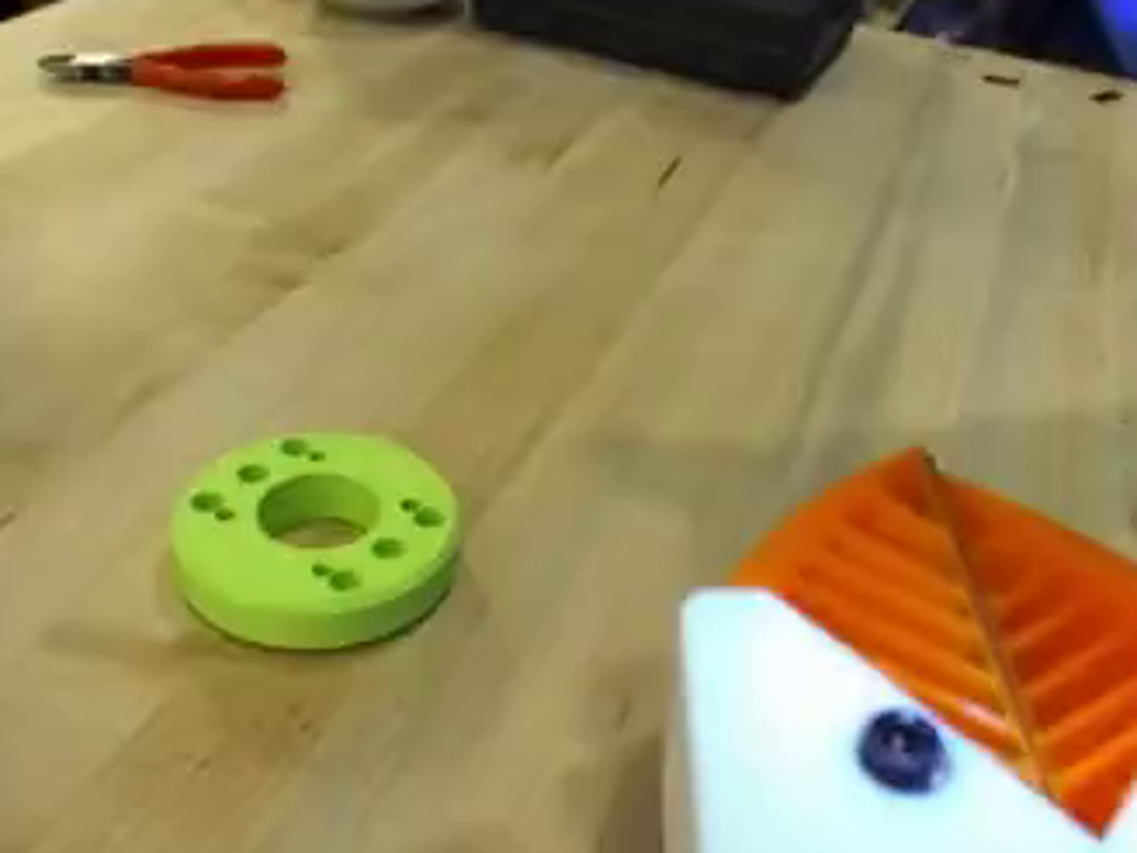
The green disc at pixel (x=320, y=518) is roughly 8.5 centimetres across.
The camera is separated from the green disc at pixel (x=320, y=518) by 41.7 centimetres.
